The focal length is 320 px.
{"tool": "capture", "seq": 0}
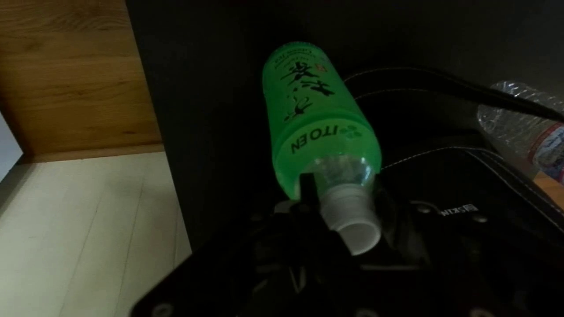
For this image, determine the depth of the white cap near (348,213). 145 mm
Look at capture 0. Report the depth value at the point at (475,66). 378 mm
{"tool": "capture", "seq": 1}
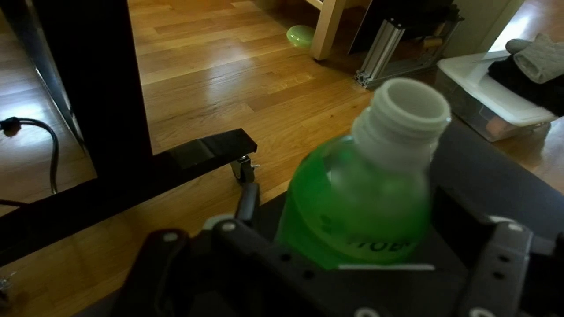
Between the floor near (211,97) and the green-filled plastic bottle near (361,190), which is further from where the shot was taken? The floor
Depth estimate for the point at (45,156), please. 867 mm
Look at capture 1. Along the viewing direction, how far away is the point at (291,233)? 157 mm
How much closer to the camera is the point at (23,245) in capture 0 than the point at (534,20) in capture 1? 1643 mm
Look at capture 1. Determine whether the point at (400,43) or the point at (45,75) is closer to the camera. The point at (45,75)
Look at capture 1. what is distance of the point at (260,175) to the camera 956 mm
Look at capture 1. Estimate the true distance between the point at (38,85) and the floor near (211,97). 542 mm
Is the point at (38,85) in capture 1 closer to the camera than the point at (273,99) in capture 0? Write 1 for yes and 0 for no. 0
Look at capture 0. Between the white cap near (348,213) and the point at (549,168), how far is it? 288 mm
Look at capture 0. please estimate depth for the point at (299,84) 218 mm
